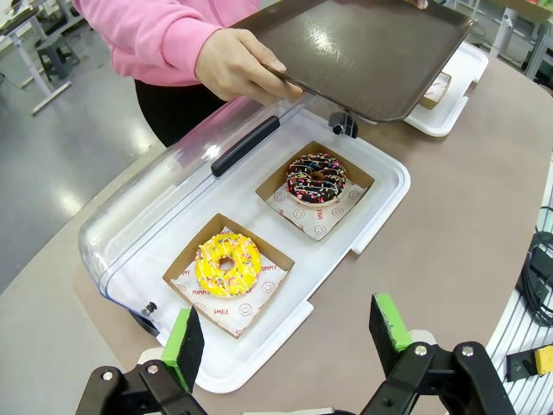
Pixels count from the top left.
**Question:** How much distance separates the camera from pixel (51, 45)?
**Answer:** approx. 223.8 cm

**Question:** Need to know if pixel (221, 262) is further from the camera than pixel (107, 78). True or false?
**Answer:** false

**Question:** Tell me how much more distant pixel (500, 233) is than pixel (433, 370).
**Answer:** approx. 36.6 cm

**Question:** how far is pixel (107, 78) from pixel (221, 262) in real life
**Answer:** approx. 273.5 cm

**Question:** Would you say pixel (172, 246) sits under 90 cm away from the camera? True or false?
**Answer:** true

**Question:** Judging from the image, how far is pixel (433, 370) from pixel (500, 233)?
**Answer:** approx. 50.2 cm

